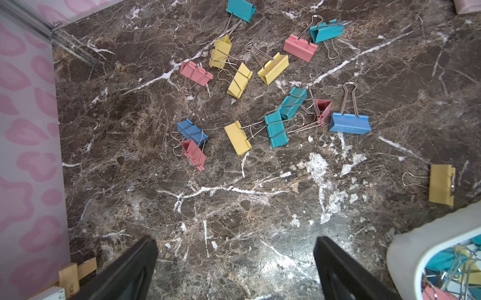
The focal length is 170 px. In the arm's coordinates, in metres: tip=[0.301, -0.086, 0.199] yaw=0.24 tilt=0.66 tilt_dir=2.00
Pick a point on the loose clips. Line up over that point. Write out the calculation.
Loose clips: at (275, 68)
Where the gripper would land: (251, 203)
Gap right in the image: about 0.046 m
Gap up in the image: about 0.209 m
Image right, in the arm's axes = (cos(yaw), sin(yaw)) = (cos(0.24), sin(0.24)) = (0.971, 0.238)
Image up, in the arm's axes = (-sin(yaw), cos(yaw)) = (-0.238, 0.971)
Move = gap right * image right + gap up * image up = 0.046 * (0.971, 0.238) + 0.209 * (-0.238, 0.971) = (-0.005, 0.214) m
New position = tip + move = (0.301, -0.086) + (-0.005, 0.214) = (0.296, 0.128) m
Distance to move = sqrt((-0.005)^2 + 0.214^2) = 0.214 m
Lined up before the move (within 0.02 m)? 0.214 >= 0.02, so no
